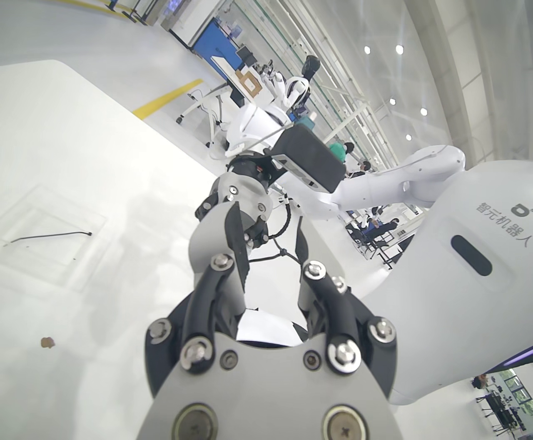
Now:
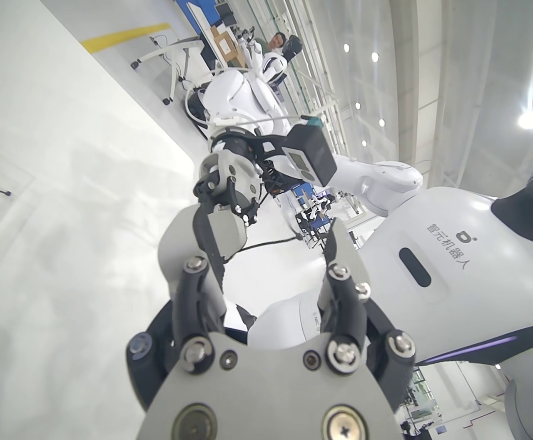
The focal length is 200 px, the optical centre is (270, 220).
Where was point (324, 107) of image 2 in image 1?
[356, 112]
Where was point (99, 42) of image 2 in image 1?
[148, 108]
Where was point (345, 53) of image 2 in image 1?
[366, 55]
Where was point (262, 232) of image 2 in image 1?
hidden
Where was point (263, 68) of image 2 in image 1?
[287, 93]
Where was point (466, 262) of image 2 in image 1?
[528, 238]
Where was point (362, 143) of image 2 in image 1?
[406, 138]
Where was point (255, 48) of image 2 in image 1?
[276, 78]
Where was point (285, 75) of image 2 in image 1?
[309, 93]
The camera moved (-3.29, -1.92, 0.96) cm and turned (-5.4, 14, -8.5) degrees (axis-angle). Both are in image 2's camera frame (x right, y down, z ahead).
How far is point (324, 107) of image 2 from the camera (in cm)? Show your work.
In image 1: (356, 112)
Lens distortion: small
With the camera's turn undone = (356, 112) rotated by (5.4, -14, 8.5) degrees = (321, 107)
Disparity in x = 321 - 324 = -3 px, too small to triangulate
Depth ≈ 523.0 cm
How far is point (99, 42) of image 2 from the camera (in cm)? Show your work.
In image 1: (148, 108)
Lens distortion: too large to triangulate
Depth ≈ 141.7 cm
